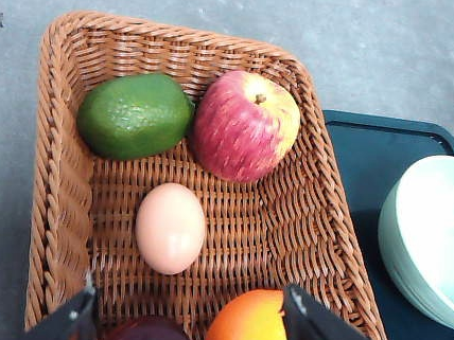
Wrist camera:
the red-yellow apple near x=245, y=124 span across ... 69 mm
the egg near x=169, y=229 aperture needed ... 44 mm
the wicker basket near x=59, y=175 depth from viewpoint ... 268 mm
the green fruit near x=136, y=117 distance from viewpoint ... 303 mm
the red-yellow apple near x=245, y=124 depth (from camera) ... 308 mm
